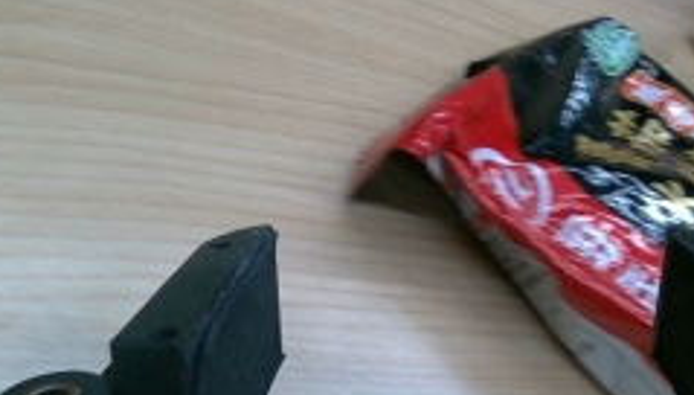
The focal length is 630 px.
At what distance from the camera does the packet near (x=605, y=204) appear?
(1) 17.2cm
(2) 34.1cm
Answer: (1) 17.2cm
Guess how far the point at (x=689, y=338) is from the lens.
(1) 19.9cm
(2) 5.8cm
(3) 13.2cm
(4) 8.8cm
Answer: (4) 8.8cm
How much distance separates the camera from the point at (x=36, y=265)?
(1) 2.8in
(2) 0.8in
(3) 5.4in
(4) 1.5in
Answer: (3) 5.4in
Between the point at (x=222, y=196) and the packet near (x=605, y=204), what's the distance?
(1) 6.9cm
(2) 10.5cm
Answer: (2) 10.5cm
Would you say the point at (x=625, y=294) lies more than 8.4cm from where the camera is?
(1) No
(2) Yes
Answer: (2) Yes
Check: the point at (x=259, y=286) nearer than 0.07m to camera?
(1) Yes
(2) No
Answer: (2) No
